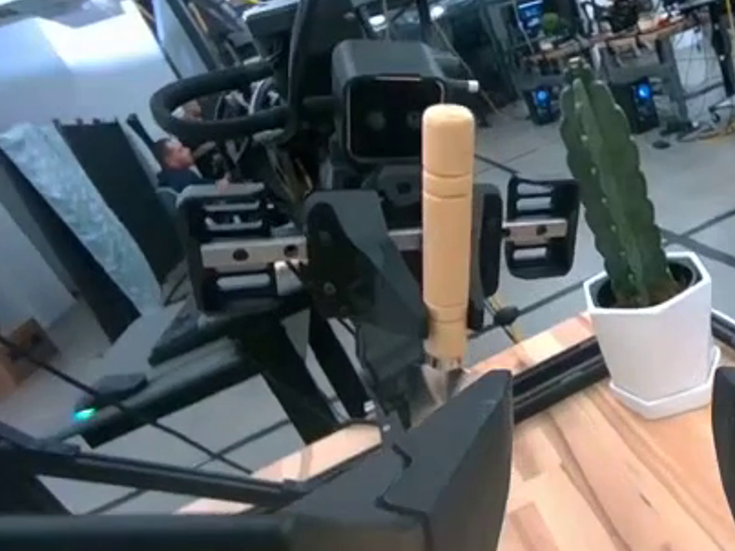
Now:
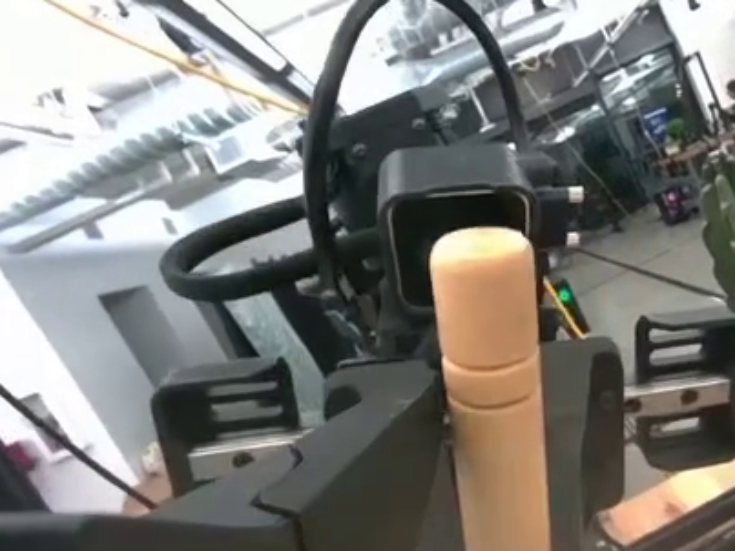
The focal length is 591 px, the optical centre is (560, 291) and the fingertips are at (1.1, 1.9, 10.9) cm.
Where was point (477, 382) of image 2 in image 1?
[444, 183]
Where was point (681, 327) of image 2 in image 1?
[539, 183]
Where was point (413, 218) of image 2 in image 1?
[362, 93]
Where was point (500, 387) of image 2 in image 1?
[455, 187]
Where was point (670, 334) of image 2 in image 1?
[531, 188]
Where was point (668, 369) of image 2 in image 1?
[528, 212]
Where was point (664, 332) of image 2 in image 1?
[528, 187]
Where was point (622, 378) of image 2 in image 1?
[502, 212]
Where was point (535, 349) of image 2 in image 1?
[471, 172]
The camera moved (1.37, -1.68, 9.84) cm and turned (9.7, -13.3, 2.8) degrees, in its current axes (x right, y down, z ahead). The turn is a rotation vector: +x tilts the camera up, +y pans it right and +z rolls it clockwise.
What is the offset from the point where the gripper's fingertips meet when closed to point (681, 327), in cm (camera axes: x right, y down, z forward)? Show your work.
In image 1: (539, 183)
Lens distortion: small
With the camera's turn undone = (539, 183) rotated by (-9.7, 13.3, -2.8) degrees = (674, 281)
Shift in y = 281 - 327 = -46 px
Pixels from centre = 281 - 291 = -10 px
Depth = (focal length × move down - pixels from centre × move ahead) / shift = (591 × (-1.68) - (-10) × 9.84) / (-46) = (-992.88 - (-98.4)) / (-46) = -894.48 / (-46) = 19.4 cm
Right of the camera = (x - centre x) × depth / focal length = (681 - 560) × 19.4 / 591 = 4.0 cm
Down from the camera = (y - centre y) × depth / focal length = (327 - 291) × 19.4 / 591 = 1.2 cm
Offset = (right, down, depth) - fingertips = (4.0, 1.2, 19.4) - (1.1, 1.9, 10.9) = (2.9, -0.7, 8.5) cm
Between the fingers? no
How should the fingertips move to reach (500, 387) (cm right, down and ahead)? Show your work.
In image 1: (455, 187)
Lens distortion: small
With the camera's turn undone = (455, 187) rotated by (-9.7, 13.3, -2.8) degrees = (592, 291)
Shift in y = 291 - 387 = -96 px
Pixels from centre = 291 - 291 = 0 px
Depth = (focal length × move down - pixels from centre × move ahead) / shift = (591 × (-1.68) - 0 × 9.84) / (-96) = (-992.88 - 0) / (-96) = -992.88 / (-96) = 10.3 cm
Right of the camera = (x - centre x) × depth / focal length = (500 - 560) × 10.3 / 591 = -1.0 cm
Down from the camera = (y - centre y) × depth / focal length = (387 - 291) × 10.3 / 591 = 1.7 cm
Offset = (right, down, depth) - fingertips = (-1.0, 1.7, 10.3) - (1.1, 1.9, 10.9) = (-2.1, -0.2, -0.6) cm
Between the fingers? maybe
